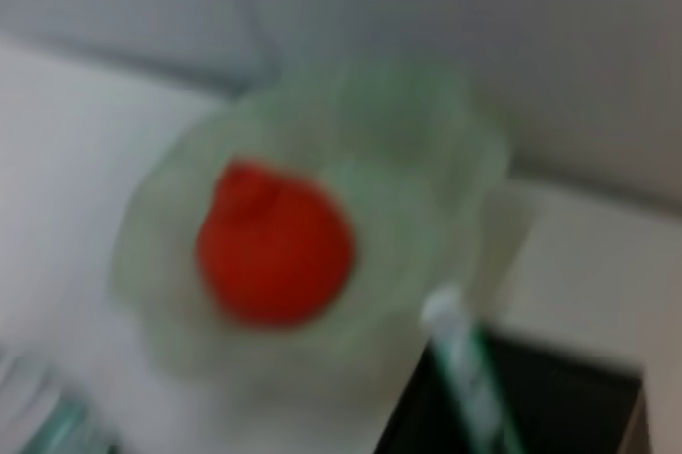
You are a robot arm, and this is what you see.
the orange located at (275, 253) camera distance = 0.426 meters
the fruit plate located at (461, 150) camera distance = 0.467 meters
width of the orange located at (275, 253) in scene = 0.082 meters
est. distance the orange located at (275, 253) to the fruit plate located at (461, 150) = 0.119 meters
